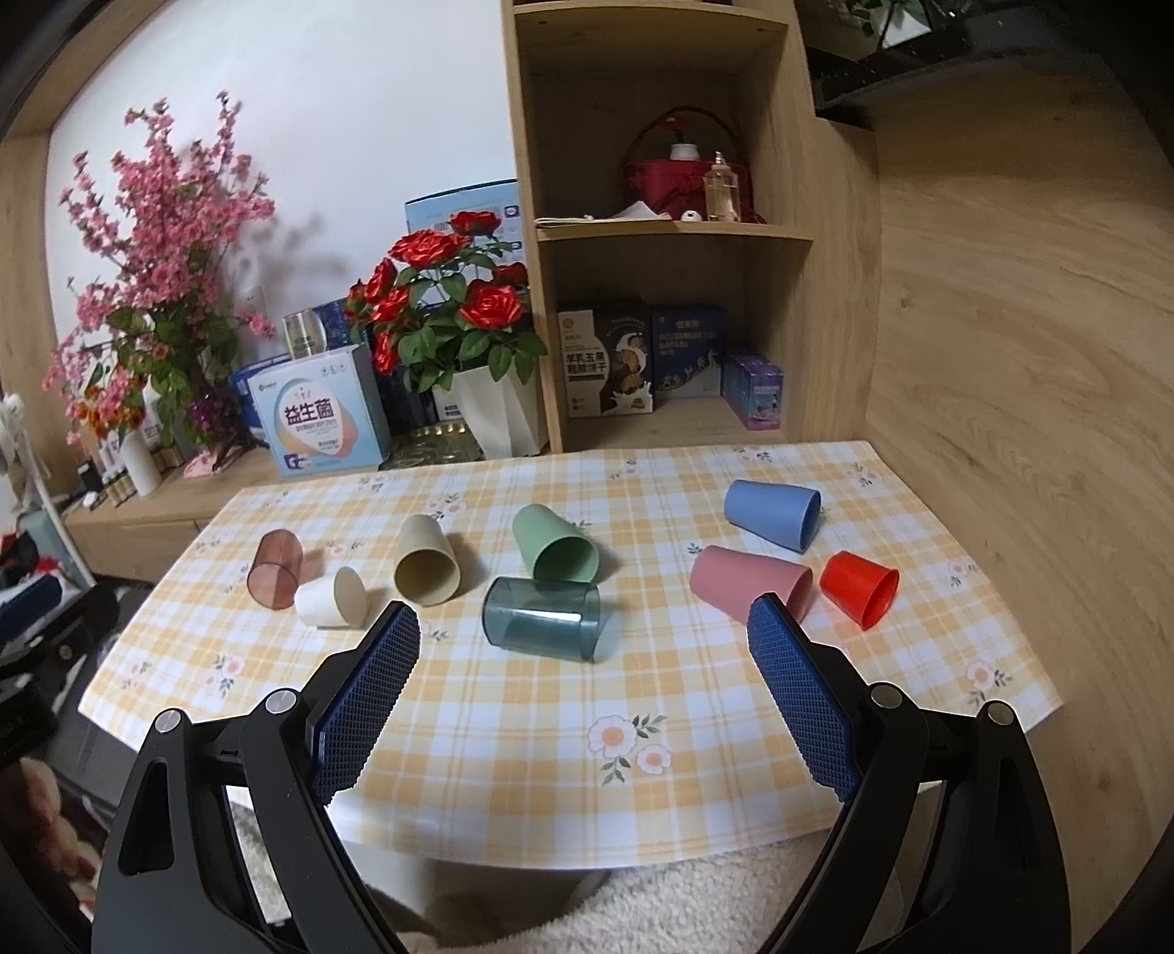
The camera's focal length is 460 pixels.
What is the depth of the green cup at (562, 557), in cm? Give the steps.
Physical span ≈ 10.6 cm
Edge pixels: (513, 524), (594, 578)
Span in the image = √((594 − 513)² + (578 − 524)²) = 97 px
Depth = focal length × physical span ÷ span in the image = 460 × 10.6 ÷ 97 = 50.3 cm
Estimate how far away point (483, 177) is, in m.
0.80
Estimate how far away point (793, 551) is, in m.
0.48
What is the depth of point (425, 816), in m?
0.26
